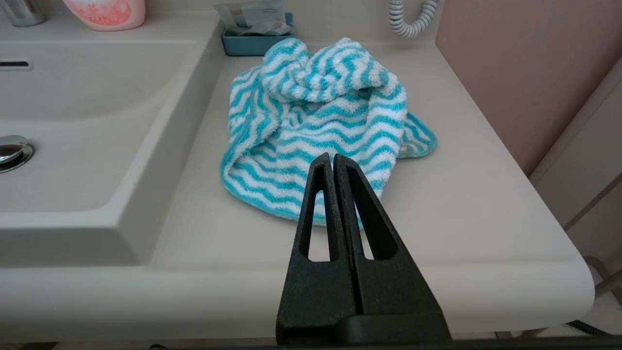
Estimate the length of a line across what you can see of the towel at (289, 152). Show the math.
Physical size ≈ 19.1 cm
Edges: (236, 197), (387, 70)
Size in pixels = √((387 − 236)² + (197 − 70)²) = 197 px
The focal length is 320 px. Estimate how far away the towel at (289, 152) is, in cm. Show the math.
Distance from the camera = focal length × physical size ÷ size in pixels = 320 × 19.1 ÷ 197 = 31.0 cm
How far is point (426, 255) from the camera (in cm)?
26.7
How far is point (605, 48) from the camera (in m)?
0.523
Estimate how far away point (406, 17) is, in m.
0.482
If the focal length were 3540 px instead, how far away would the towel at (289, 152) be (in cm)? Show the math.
Distance from the camera = focal length × physical size ÷ size in pixels = 3540 × 19.1 ÷ 197 = 343.2 cm
